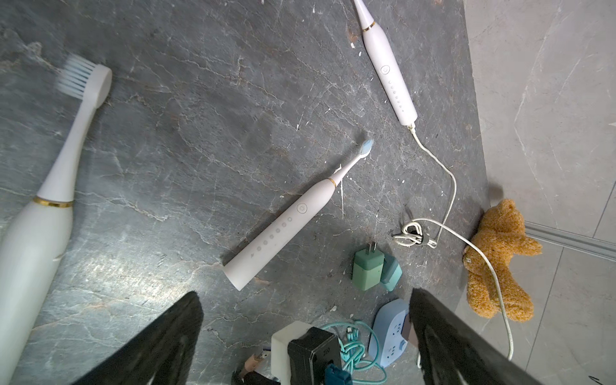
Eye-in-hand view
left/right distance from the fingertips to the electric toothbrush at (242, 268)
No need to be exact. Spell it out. left by two inches
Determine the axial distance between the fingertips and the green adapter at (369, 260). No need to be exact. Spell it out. six inches
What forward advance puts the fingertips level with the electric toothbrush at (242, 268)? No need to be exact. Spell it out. three inches
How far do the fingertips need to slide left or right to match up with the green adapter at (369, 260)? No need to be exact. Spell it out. right by three inches
